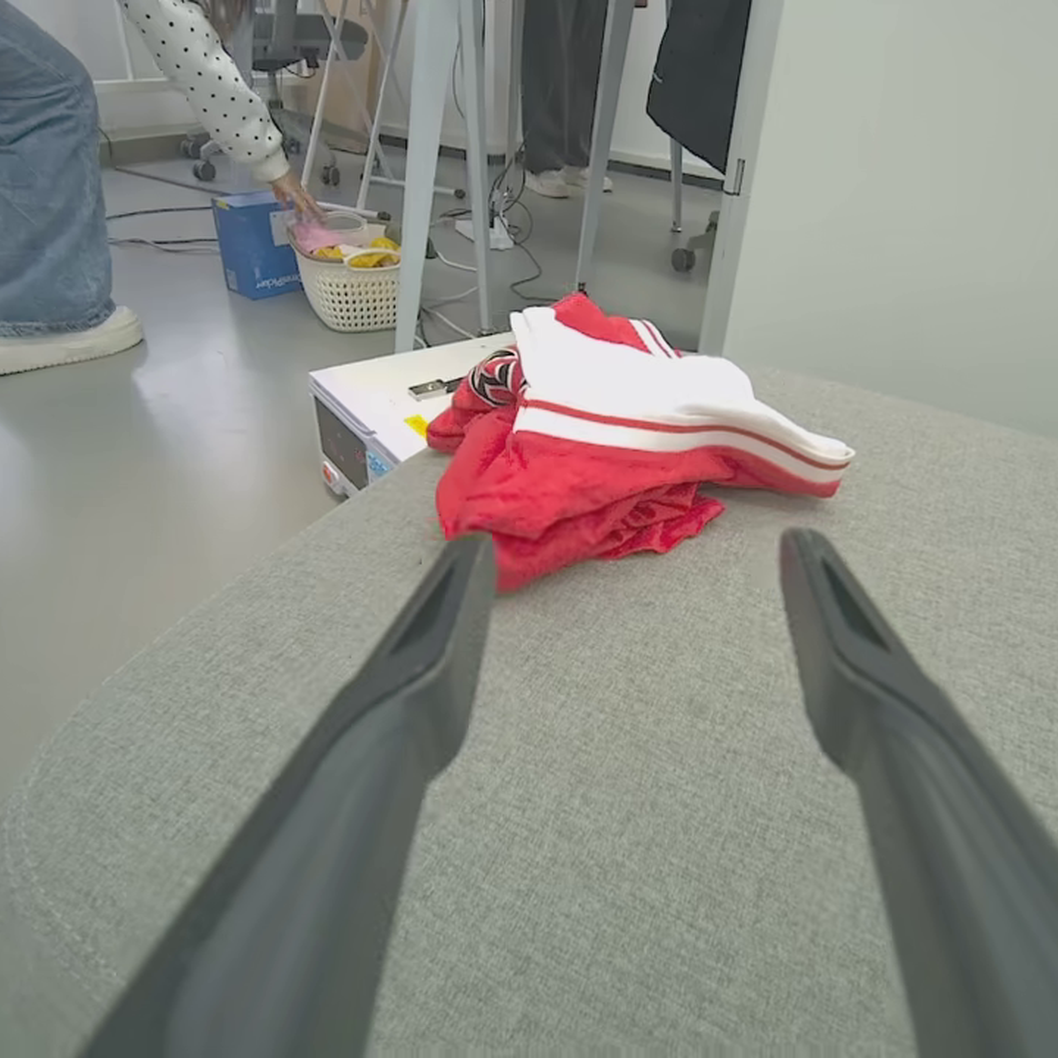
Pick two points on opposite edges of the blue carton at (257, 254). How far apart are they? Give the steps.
Physical size ~ 19.0 cm
Edge pixels: (247, 194), (265, 297)
Size in the image = sqrt((265 - 247)**2 + (297 - 194)**2) = 105 px
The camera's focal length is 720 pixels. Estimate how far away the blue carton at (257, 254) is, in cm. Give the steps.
Depth = focal length * physical size / size in the image = 720 * 19.0 / 105 = 130.3 cm
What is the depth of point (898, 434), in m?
0.42
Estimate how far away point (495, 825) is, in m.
0.21
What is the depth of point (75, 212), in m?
1.12
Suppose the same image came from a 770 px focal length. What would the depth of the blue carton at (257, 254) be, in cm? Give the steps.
Depth = focal length * physical size / size in the image = 770 * 19.0 / 105 = 139.3 cm
